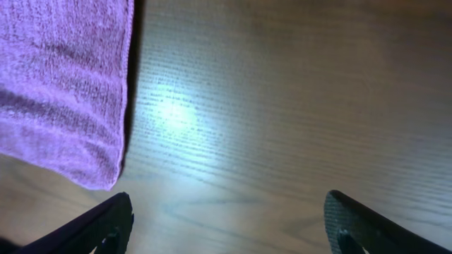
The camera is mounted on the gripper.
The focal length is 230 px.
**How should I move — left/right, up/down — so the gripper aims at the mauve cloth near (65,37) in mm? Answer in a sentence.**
Shift 131 mm left and 60 mm up.

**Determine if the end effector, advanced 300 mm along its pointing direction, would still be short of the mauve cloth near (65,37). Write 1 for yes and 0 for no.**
0

